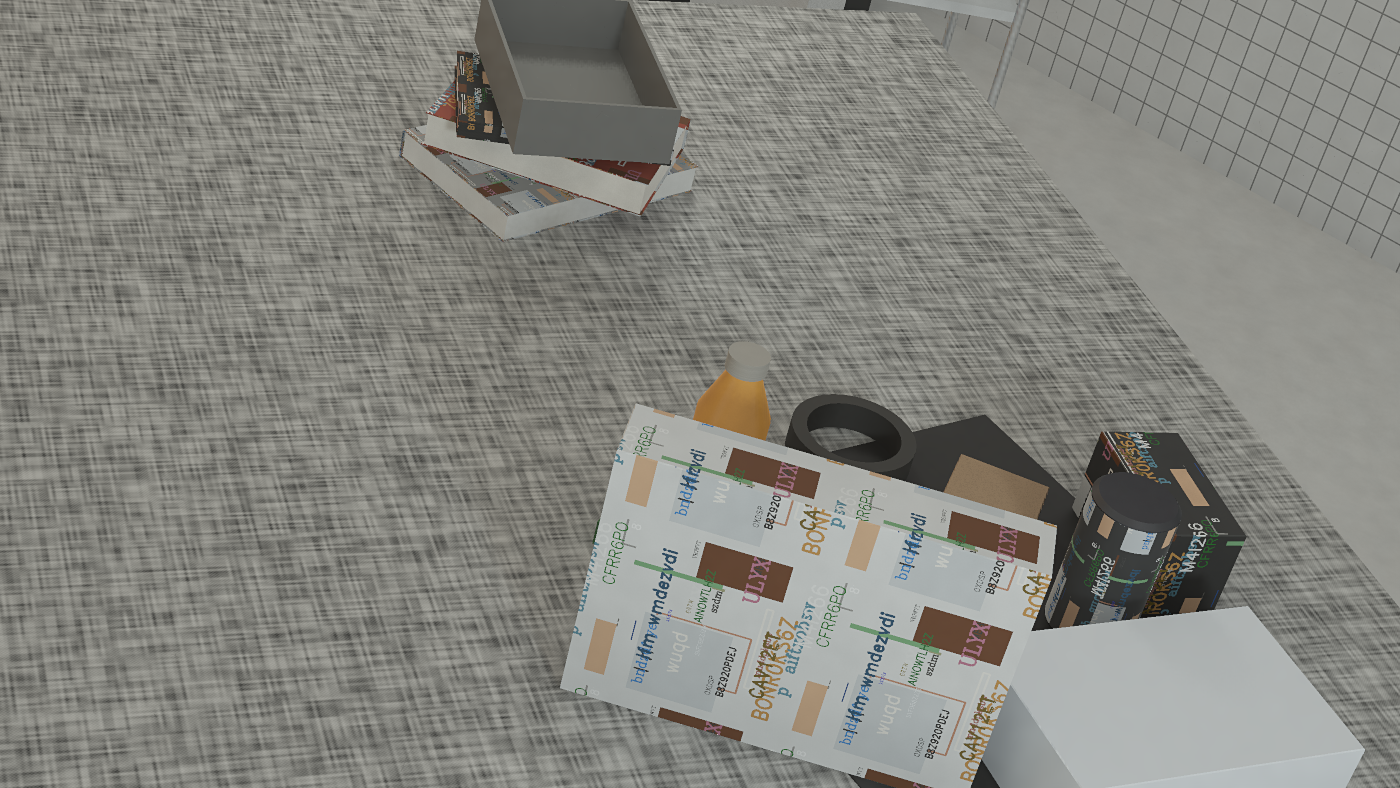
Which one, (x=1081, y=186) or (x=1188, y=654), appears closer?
(x=1188, y=654)

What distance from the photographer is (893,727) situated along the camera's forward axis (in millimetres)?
1482

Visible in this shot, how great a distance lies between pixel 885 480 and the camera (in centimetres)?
144.1

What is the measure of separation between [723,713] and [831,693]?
0.08m

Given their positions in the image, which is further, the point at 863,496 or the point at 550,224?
the point at 550,224

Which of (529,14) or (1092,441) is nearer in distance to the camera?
(1092,441)

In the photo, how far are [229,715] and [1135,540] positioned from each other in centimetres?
62.9

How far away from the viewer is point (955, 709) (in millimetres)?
1464

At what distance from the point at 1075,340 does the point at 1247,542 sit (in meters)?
0.28

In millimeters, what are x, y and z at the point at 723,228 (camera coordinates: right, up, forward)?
(21, 148, 2056)

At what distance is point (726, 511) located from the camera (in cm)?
141.6

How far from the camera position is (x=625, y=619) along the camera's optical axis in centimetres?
147.6

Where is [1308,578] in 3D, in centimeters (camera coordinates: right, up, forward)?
(47.8, -14.5, 180.6)

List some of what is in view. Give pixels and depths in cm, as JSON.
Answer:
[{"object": "can", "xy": [1114, 552], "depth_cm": 161.5}]

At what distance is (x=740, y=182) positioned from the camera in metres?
2.13

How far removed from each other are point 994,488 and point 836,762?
0.33 m

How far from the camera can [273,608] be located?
1.52 meters

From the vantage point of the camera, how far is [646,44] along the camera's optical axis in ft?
6.69
